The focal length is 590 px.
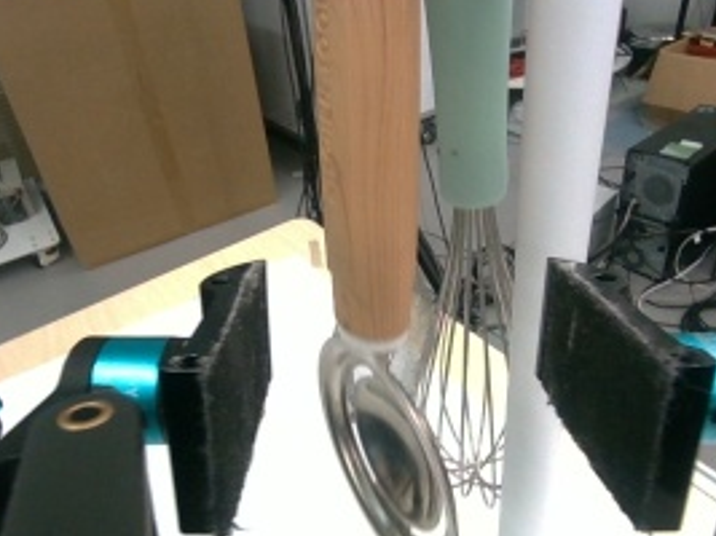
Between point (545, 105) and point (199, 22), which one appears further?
point (199, 22)

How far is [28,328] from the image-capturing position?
1.703 meters

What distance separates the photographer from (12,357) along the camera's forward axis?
62.8cm

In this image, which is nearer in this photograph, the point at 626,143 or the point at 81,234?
the point at 81,234

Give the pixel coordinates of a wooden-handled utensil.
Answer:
(368, 135)

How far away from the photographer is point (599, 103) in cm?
13.0

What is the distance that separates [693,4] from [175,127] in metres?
2.466

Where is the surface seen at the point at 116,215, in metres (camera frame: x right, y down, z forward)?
(-0.805, -0.174, 1.928)

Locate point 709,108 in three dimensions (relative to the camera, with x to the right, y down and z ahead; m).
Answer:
(0.991, -0.451, 1.670)

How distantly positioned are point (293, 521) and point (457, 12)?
1.226 feet

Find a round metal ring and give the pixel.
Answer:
(395, 473)

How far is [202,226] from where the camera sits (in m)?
2.109

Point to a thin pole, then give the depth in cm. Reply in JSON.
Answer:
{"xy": [567, 124], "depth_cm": 13.3}

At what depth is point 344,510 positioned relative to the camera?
425 millimetres

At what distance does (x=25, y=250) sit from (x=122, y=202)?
36.6 cm

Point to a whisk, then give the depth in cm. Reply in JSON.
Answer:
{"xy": [467, 84], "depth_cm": 16.8}

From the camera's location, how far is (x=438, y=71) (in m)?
0.169

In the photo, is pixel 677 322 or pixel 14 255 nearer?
pixel 677 322

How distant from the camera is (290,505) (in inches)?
17.02

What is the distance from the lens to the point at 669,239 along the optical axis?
153.4 centimetres

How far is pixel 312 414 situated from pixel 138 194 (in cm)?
162.9
